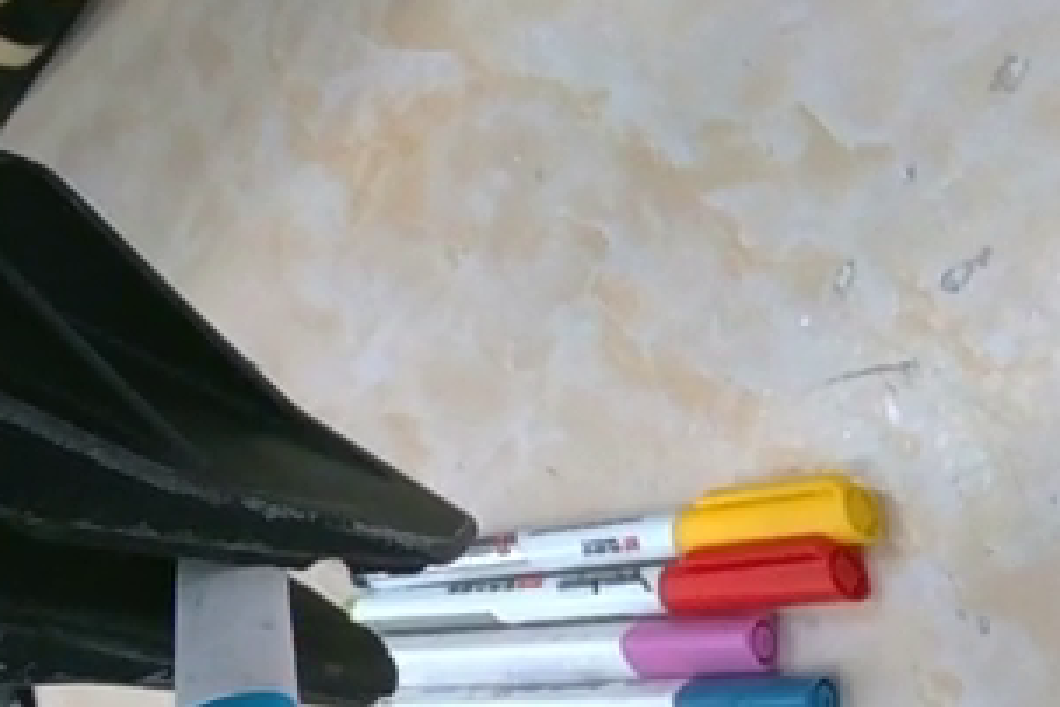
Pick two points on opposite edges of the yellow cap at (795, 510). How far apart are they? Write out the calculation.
Actual span ≈ 4.0 cm
Endpoints: (679, 516), (878, 507)
Span in pixels = √((878 − 679)² + (516 − 507)²) = 199 px
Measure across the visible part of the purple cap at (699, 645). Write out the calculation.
Actual span ≈ 3.2 cm
Endpoints: (620, 649), (778, 643)
Span in pixels = √((778 − 620)² + (649 − 643)²) = 158 px
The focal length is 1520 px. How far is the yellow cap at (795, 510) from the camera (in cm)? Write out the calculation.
Depth = focal length × actual span ÷ span in pixels = 1520 × 4.0 ÷ 199 = 30.6 cm
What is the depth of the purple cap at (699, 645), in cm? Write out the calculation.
Depth = focal length × actual span ÷ span in pixels = 1520 × 3.2 ÷ 158 = 30.8 cm
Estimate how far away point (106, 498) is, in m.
0.163
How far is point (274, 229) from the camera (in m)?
0.451
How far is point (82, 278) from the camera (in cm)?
19.2
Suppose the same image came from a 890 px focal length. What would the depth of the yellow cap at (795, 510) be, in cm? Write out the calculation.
Depth = focal length × actual span ÷ span in pixels = 890 × 4.0 ÷ 199 = 17.9 cm
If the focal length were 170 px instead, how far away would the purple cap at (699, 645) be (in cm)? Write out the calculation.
Depth = focal length × actual span ÷ span in pixels = 170 × 3.2 ÷ 158 = 3.4 cm
